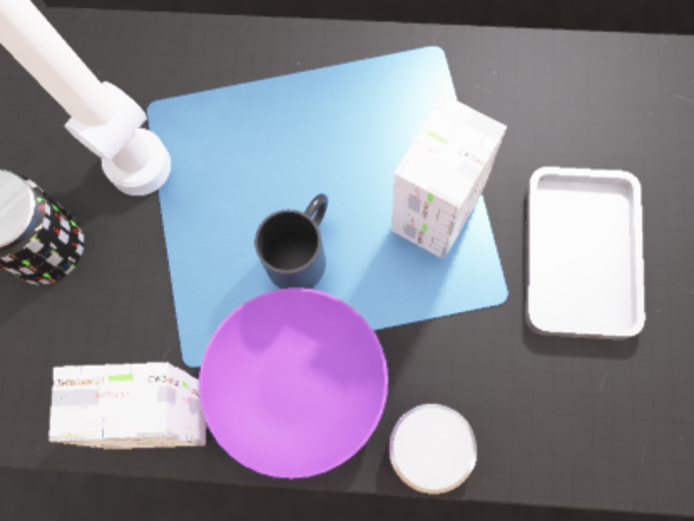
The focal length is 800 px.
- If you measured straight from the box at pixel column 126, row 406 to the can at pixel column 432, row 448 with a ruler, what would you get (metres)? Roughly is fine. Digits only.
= 0.29
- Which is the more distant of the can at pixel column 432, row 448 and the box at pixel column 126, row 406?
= can
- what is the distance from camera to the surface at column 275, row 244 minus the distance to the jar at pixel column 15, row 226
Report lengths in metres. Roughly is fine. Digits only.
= 0.12
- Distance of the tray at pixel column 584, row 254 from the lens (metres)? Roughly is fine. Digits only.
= 0.86
